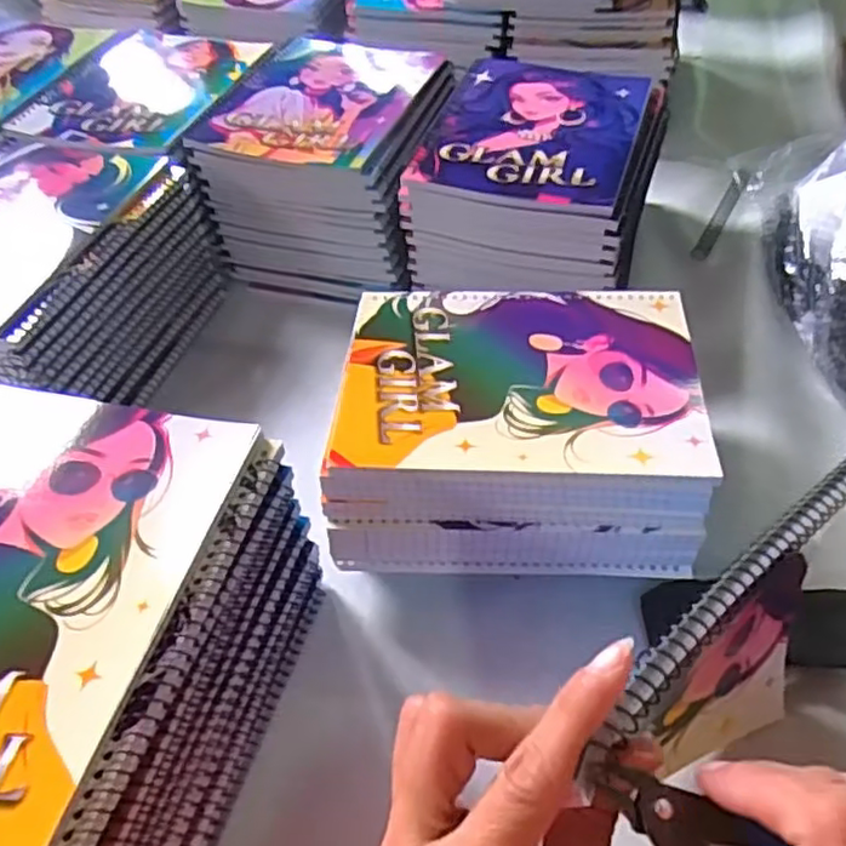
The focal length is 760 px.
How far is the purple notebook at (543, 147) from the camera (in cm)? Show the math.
Edge pixels: (429, 130), (631, 161)
Real size ≈ 15.5 cm
Size in the image = √((631 − 429)² + (161 − 130)²) = 204 px
Distance = focal length × real size ÷ size in the image = 760 × 15.5 ÷ 204 = 57.7 cm
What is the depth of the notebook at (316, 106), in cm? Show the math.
Edge pixels: (184, 142), (447, 63)
Real size ≈ 22.7 cm
Size in the image = √((447 − 184)² + (142 − 63)²) = 275 px
Distance = focal length × real size ÷ size in the image = 760 × 22.7 ÷ 275 = 62.7 cm
